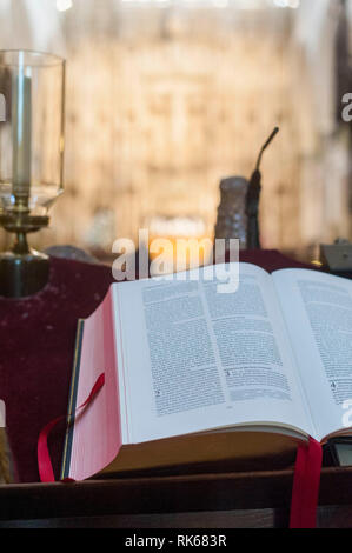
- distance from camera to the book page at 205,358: 112.6 cm
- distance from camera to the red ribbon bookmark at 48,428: 120.2 cm
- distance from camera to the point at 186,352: 114.0 cm
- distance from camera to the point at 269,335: 117.6 cm
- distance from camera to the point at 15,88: 155.0 cm
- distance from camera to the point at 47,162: 160.4 cm
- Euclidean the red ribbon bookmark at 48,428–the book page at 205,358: 23.4 cm
